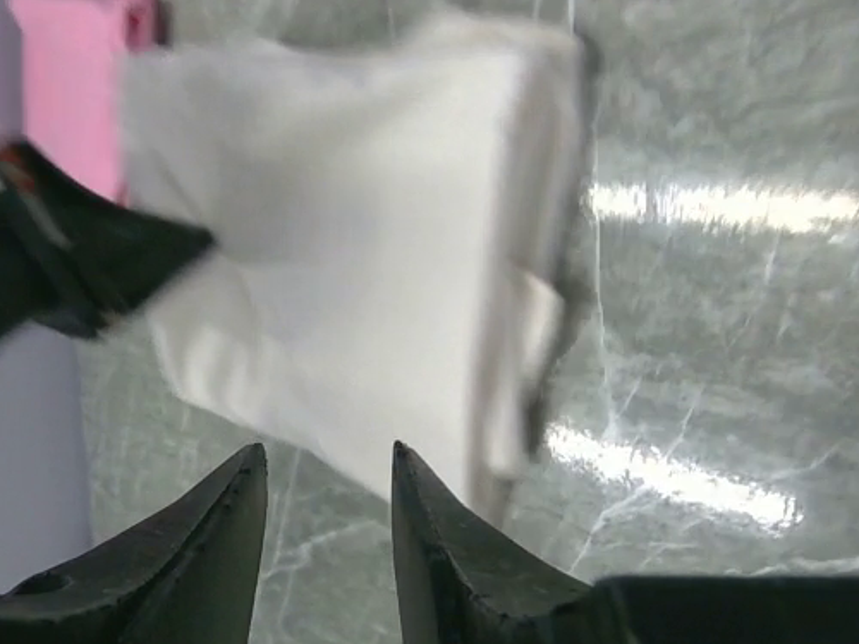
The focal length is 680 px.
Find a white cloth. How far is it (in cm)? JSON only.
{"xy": [383, 193], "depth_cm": 33.1}
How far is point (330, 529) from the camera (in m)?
0.446
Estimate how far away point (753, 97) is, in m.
0.232
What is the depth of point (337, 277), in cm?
36.7
